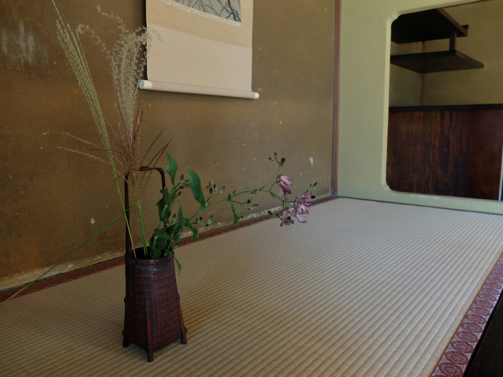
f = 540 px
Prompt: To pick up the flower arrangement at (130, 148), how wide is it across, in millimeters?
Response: Best guess: 602 mm.

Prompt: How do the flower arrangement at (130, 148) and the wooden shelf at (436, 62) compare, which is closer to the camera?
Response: It's the flower arrangement.

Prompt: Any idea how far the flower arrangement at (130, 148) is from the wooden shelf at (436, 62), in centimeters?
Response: About 258.9 cm.

